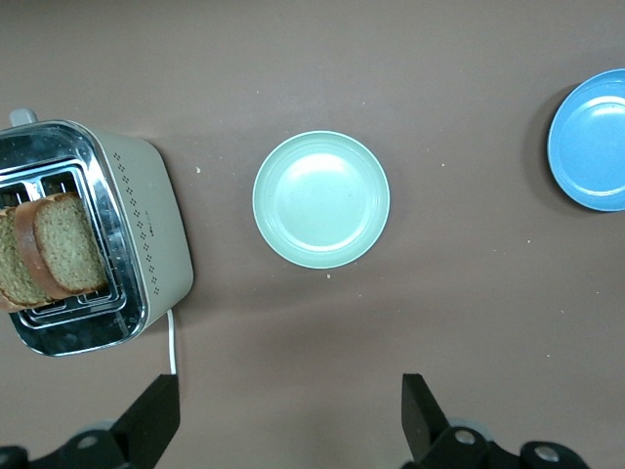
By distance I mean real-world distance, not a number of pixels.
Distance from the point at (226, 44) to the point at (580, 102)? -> About 51.1 centimeters
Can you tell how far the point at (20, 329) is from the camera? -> About 40.8 centimeters
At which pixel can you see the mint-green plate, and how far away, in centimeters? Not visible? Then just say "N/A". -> (321, 200), 56.2 centimeters
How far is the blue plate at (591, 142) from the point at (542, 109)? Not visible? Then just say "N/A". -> About 8.4 centimeters
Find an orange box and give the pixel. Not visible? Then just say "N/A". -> N/A
